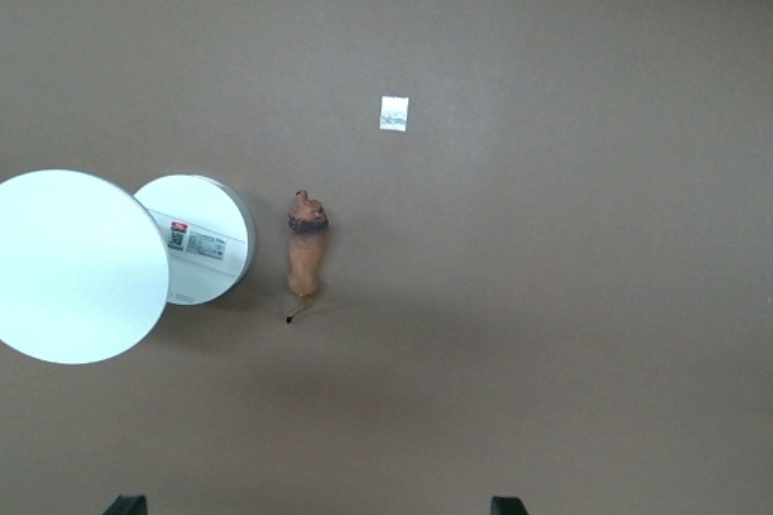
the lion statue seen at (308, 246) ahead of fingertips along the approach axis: 13 in.
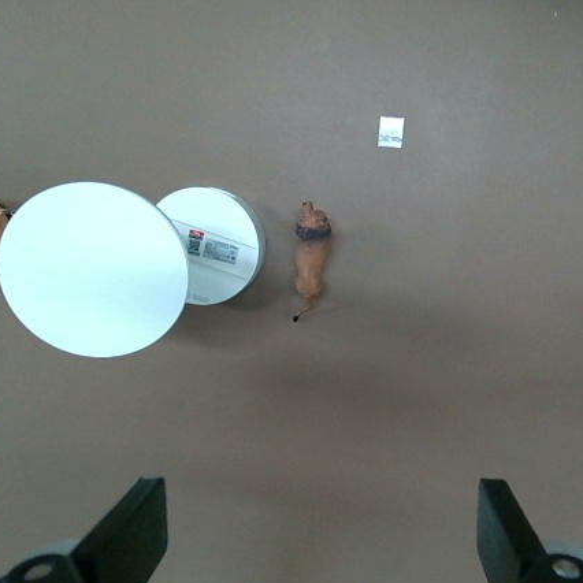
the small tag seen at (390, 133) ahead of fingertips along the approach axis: 15 in.
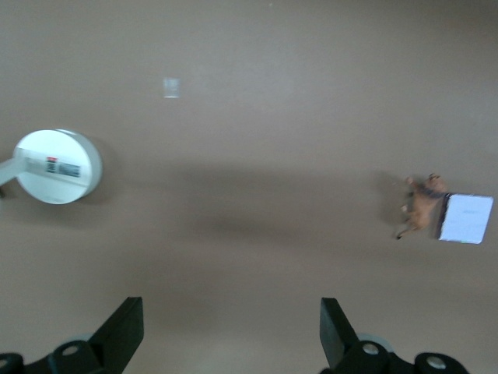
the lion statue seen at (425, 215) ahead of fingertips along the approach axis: 13 in.
